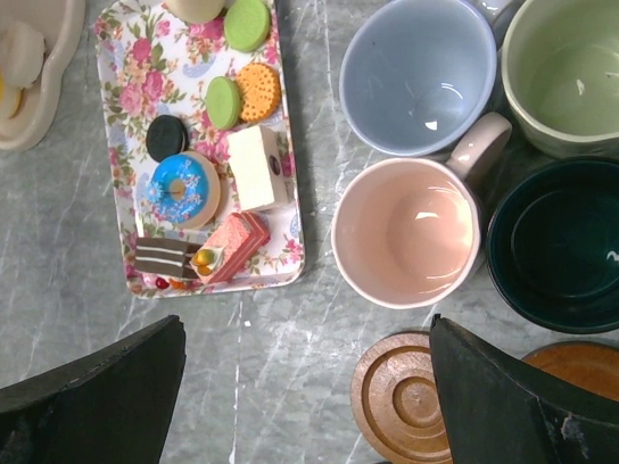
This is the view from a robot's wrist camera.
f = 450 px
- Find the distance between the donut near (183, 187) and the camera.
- 0.394 m.
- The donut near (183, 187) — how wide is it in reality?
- 0.068 m.
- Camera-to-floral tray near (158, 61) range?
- 0.438 m.
